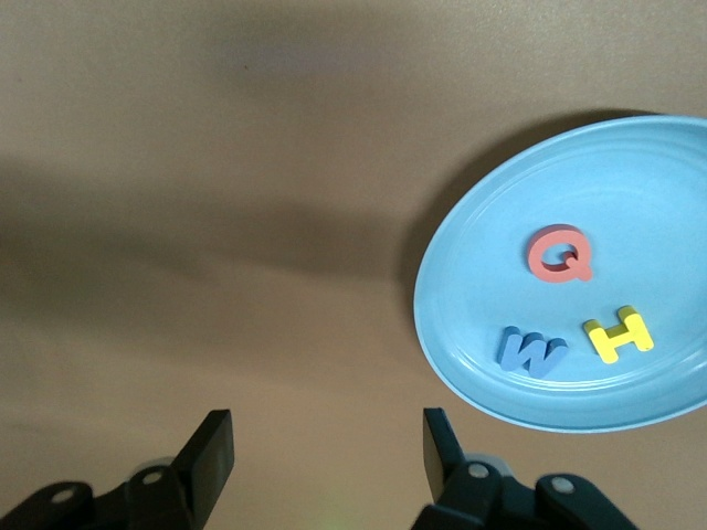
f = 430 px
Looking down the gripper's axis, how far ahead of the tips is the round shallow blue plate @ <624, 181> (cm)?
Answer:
The approach-axis offset between the TCP and the round shallow blue plate @ <624, 181> is 6 cm.
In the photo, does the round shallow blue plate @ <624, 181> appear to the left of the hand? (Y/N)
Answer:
N
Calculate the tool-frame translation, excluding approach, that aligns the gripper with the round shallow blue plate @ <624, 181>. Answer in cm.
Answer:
To line the gripper up with the round shallow blue plate @ <624, 181> in its own frame, it should move 15 cm right and 10 cm up.
